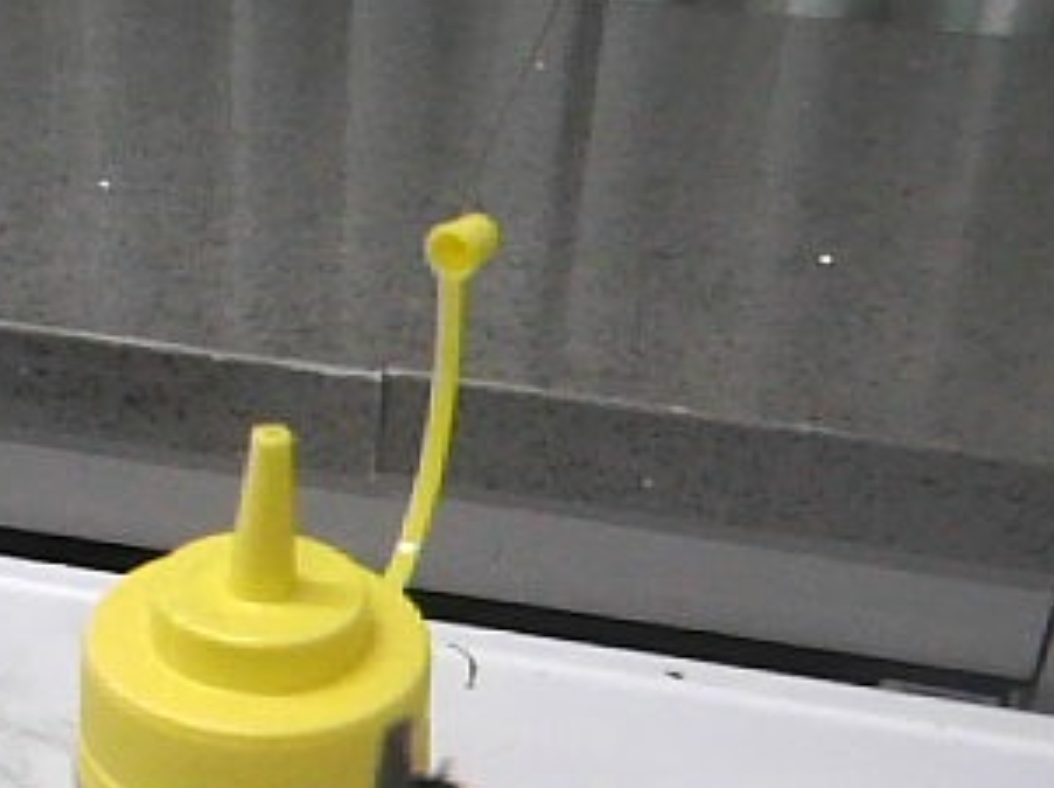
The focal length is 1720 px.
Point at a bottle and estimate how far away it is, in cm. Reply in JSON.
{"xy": [257, 667], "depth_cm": 28.4}
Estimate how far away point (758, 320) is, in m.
0.624
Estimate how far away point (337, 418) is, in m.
0.570
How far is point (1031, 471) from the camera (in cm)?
53.6
